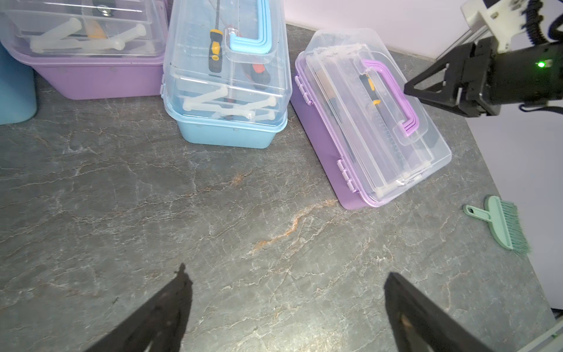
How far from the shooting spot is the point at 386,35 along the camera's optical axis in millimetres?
567

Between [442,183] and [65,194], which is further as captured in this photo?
[442,183]

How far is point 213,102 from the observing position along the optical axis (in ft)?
0.776

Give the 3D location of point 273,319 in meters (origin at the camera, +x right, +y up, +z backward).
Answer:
(-0.013, -0.184, -0.266)

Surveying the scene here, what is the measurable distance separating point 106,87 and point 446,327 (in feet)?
1.277

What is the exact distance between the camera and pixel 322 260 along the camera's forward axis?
12.35 inches

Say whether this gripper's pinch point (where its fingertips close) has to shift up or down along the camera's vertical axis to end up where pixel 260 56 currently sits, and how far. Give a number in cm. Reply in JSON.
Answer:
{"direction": "up", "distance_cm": 18.2}

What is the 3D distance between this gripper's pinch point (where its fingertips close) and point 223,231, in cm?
20.7

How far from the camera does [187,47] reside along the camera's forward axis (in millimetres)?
229

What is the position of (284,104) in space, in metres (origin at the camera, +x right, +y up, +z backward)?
(0.002, 0.082, -0.251)

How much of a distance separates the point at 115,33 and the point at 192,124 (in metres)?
0.123

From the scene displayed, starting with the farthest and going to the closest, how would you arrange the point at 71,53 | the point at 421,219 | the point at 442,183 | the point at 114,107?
1. the point at 442,183
2. the point at 421,219
3. the point at 114,107
4. the point at 71,53

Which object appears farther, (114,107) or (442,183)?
(442,183)

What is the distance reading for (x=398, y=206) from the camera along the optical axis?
0.401 meters

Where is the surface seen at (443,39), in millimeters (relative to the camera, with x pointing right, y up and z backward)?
(498, 390, -611)

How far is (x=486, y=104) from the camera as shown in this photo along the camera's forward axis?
22.1 cm

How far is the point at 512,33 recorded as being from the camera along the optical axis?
0.208m

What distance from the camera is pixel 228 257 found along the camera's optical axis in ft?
0.897

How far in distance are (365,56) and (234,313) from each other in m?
0.447

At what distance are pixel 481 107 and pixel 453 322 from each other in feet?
0.860

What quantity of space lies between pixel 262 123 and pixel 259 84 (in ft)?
0.162

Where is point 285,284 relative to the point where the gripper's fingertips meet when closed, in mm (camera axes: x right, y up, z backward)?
(4, -100, -190)

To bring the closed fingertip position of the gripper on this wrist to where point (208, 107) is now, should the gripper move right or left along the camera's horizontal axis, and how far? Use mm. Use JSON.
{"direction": "left", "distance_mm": 88}

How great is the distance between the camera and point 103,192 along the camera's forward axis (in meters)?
0.252

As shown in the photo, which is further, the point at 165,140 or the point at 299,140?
the point at 299,140

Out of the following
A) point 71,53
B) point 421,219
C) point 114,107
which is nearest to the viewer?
point 71,53

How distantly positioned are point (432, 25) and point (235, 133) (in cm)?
66.5
